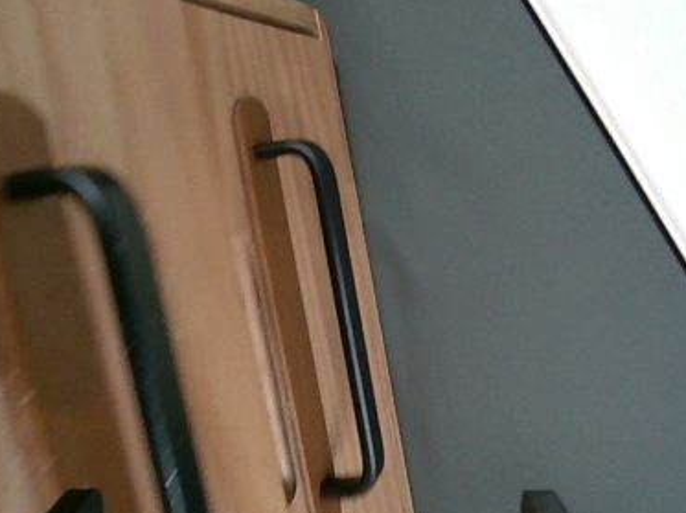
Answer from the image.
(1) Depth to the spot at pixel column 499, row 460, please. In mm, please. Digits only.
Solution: 440
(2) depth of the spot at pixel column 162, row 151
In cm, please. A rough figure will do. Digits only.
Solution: 24
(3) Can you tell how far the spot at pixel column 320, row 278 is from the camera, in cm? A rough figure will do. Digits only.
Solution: 36
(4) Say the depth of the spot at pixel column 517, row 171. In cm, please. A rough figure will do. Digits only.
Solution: 40
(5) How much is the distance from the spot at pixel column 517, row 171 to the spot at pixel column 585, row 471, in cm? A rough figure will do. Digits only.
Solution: 18
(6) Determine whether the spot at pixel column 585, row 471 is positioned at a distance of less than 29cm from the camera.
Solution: Nope.
